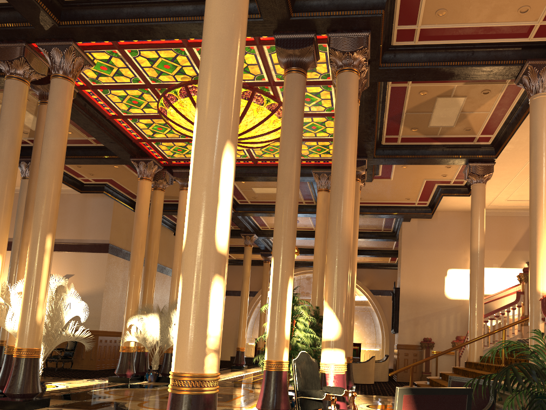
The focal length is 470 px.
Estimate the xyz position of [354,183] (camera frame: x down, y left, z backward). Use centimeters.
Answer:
(-36, -136, -801)

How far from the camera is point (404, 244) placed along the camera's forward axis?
56.5 ft

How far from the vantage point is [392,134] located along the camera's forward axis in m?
11.4

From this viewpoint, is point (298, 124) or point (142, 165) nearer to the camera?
point (298, 124)

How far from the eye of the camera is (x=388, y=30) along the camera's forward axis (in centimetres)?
790

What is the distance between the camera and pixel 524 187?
14347 millimetres

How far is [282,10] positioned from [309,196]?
9.41 m

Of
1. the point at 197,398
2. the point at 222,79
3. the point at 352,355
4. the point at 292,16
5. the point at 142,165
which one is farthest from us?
the point at 142,165

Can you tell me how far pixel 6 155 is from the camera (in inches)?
328

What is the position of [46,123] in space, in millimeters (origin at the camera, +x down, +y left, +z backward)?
(-1265, 3676, -8333)

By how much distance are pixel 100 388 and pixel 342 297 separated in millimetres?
6587

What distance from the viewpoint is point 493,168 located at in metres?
11.7

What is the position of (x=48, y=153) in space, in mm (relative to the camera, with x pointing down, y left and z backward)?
(-789, 3602, -8167)

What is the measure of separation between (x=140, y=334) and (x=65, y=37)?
694 cm

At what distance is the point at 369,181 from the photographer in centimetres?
1364

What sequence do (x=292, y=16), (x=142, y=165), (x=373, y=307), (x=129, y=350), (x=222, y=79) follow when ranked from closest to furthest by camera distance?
(x=222, y=79) → (x=292, y=16) → (x=129, y=350) → (x=142, y=165) → (x=373, y=307)

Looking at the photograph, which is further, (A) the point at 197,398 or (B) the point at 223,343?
(B) the point at 223,343

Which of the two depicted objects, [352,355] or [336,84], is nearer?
[336,84]

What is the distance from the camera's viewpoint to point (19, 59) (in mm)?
8654

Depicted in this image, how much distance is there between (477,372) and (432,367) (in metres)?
7.92

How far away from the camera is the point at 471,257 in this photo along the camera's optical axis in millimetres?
11362

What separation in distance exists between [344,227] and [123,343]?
7390mm

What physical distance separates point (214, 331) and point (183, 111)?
7.68 metres
